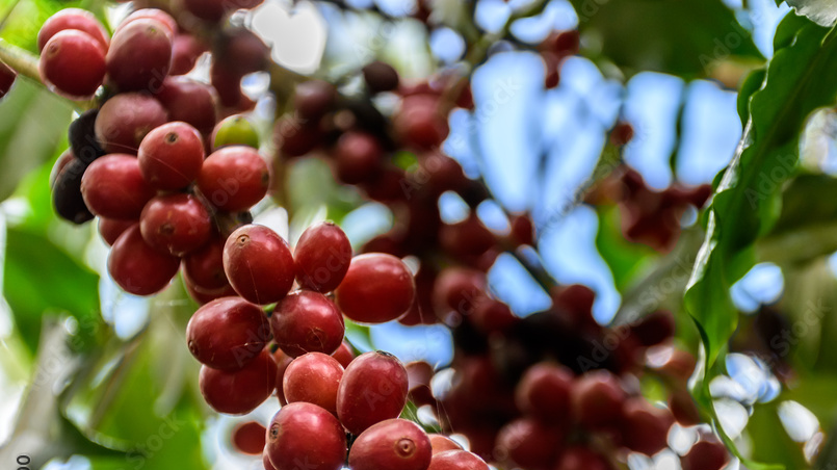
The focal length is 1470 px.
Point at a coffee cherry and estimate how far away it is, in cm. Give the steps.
Position in the image: (228, 333)
Opposite edges: (188, 342), (268, 324)
Size in the image = √((268 - 188)² + (342 - 324)²) = 82 px
Real size ≈ 1.5 cm
Depth = focal length × real size / size in the image = 1470 × 1.5 / 82 = 26.9 cm
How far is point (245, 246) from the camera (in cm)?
26.3
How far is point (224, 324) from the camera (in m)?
0.272
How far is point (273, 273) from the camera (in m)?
0.268
